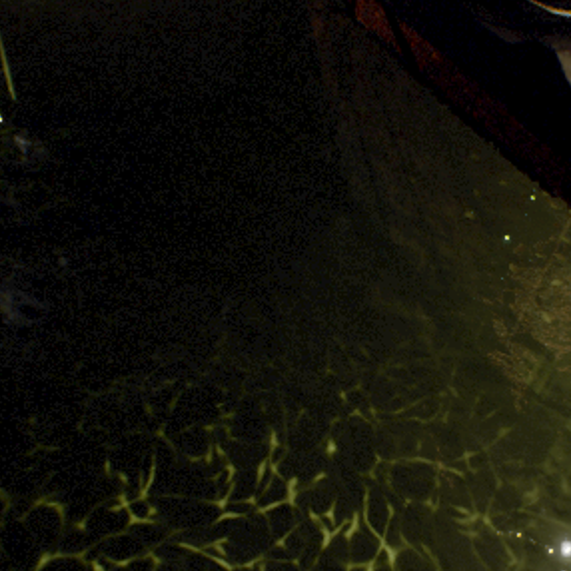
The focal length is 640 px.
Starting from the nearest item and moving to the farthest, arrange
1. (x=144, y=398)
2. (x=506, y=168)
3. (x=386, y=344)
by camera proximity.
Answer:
(x=506, y=168), (x=144, y=398), (x=386, y=344)

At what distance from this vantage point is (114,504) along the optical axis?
888 cm

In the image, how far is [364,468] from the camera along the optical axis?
9.41 m

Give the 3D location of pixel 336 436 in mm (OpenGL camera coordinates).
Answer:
(832, -2401, -9818)

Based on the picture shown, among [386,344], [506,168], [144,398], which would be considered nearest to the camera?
[506,168]

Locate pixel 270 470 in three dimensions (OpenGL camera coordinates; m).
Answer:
(-0.19, -2.81, -9.48)

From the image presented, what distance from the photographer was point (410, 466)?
9.35 meters

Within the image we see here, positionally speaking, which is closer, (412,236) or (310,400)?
(310,400)

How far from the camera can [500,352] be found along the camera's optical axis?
32.5ft

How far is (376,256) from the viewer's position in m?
12.2

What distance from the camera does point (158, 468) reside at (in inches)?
365

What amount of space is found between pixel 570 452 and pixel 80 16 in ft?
38.0

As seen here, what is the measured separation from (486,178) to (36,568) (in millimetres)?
7980

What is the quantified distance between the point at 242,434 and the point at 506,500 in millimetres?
4100

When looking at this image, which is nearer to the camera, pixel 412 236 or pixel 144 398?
pixel 144 398

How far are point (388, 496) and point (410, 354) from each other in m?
2.62

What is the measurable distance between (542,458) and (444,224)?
4123 millimetres

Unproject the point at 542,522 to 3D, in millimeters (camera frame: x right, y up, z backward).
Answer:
(3711, -3432, -8431)

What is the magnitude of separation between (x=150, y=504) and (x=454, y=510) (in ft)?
14.1

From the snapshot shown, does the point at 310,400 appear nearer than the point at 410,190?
Yes

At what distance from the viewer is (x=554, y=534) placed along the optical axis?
8.29m

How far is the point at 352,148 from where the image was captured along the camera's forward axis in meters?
12.7

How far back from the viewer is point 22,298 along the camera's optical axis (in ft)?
38.4
